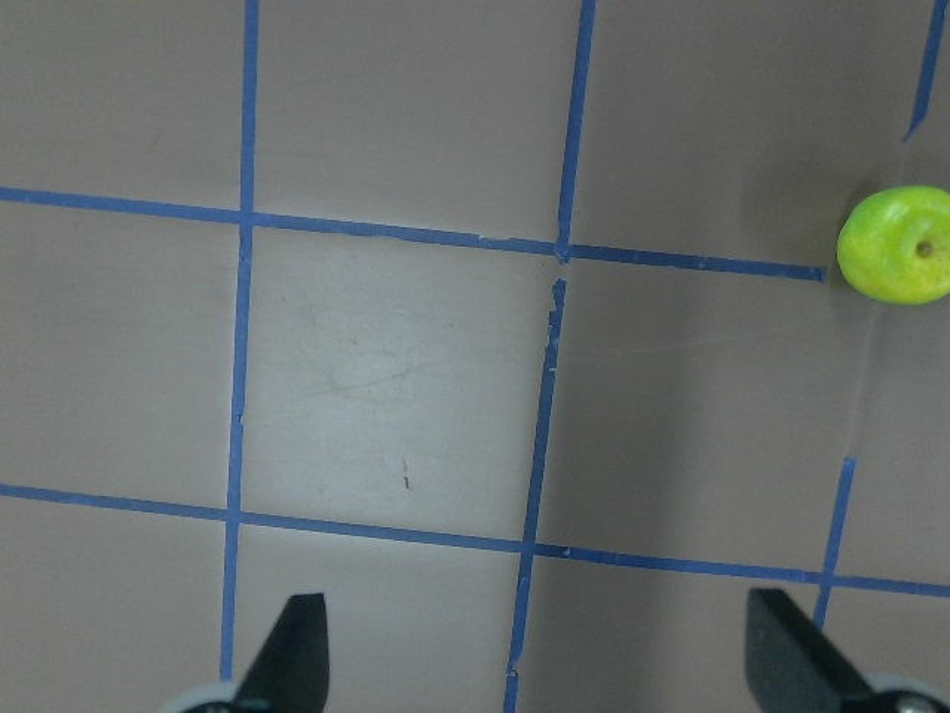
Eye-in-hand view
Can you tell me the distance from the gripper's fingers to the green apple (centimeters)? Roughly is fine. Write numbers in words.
forty-one centimetres
